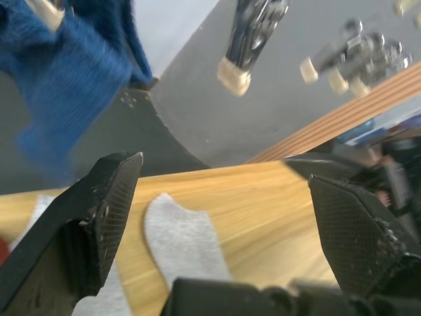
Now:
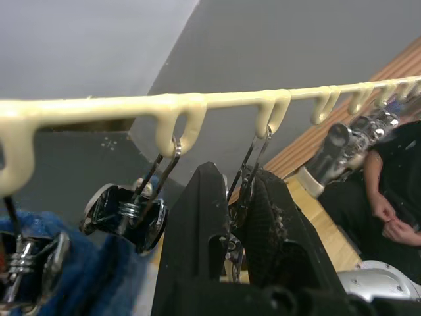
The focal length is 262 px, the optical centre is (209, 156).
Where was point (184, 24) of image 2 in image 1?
out of view
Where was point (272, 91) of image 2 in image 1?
moved
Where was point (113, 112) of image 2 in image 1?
moved
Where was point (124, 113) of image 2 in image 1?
moved
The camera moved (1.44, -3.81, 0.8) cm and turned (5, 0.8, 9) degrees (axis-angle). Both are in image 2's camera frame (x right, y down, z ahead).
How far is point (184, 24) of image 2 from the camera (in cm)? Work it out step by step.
In image 1: out of view, so can't triangulate
Depth by eye: about 93.3 cm
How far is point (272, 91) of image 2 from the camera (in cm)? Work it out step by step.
In image 1: it moved, so can't triangulate
Depth by eye: about 9.8 cm
